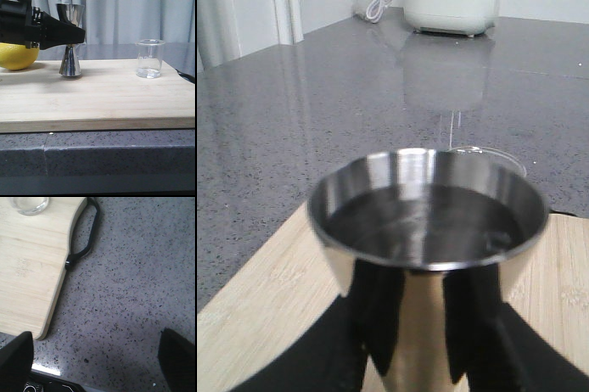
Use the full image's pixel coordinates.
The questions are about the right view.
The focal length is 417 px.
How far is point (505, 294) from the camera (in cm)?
8.0
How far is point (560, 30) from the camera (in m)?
1.063
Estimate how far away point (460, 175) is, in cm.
10.2
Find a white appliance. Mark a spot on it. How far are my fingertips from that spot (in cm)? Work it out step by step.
Where the fingertips would meet: pixel (419, 305), depth ≈ 11.6 cm
White appliance: pixel (452, 15), depth ≈ 90.3 cm
Forward = object depth − fingertip depth = 90.3 − 11.6 = 78.7 cm
Right of the fingertips ≈ 6.8 cm
Down from the fingertips ≈ -40.0 cm
Distance = √(forward² + right² + down²) = √(78.7² + 6.8² + (-40.0)²) = 88.5 cm
